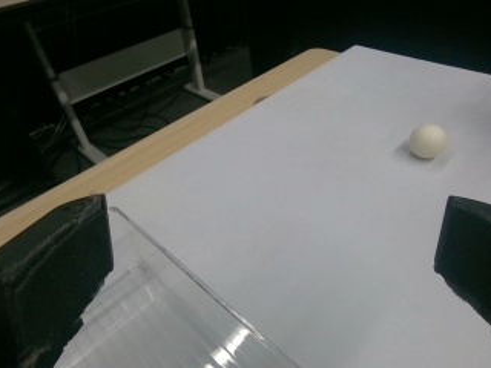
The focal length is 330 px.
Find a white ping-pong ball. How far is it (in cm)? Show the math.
Position in the image: (427, 140)
Edges: (415, 154), (441, 128)
Span in the image = √((441 − 415)² + (154 − 128)²) = 37 px
Physical span ≈ 4.0 cm
Distance from the camera = focal length × physical span ÷ span in the image = 330 × 4.0 ÷ 37 = 35.7 cm
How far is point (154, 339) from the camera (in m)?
0.27
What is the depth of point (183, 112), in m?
1.93
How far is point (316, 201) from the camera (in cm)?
36.7
